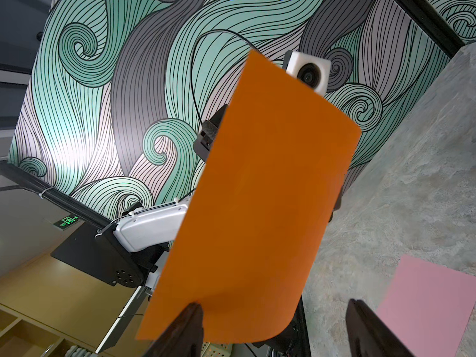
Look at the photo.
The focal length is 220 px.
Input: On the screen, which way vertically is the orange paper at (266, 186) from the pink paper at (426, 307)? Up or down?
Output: up
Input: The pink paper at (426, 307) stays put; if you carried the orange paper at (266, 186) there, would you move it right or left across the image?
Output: right
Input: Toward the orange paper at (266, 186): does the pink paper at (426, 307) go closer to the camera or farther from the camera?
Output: closer
